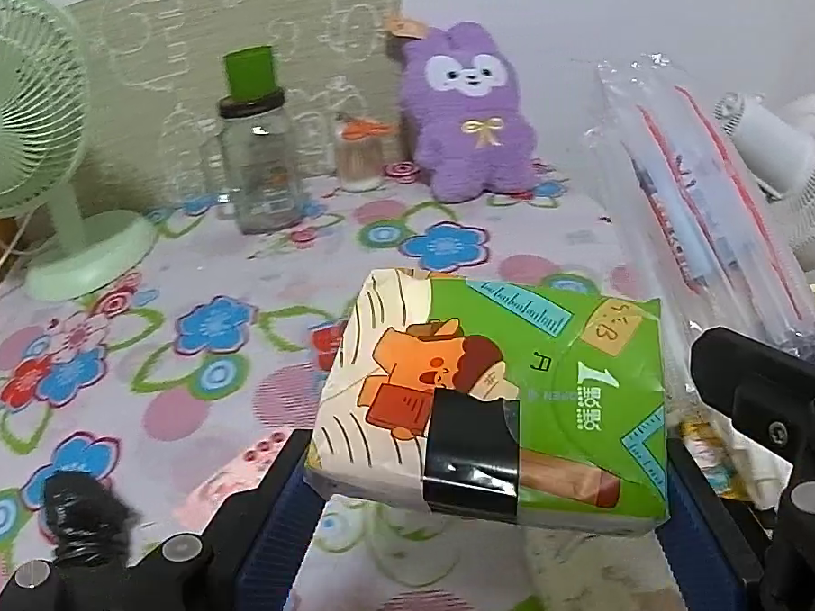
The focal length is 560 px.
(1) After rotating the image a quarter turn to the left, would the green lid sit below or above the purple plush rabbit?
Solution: below
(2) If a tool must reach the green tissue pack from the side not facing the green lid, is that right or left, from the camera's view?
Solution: right
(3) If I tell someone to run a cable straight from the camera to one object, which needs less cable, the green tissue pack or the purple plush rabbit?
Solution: the green tissue pack
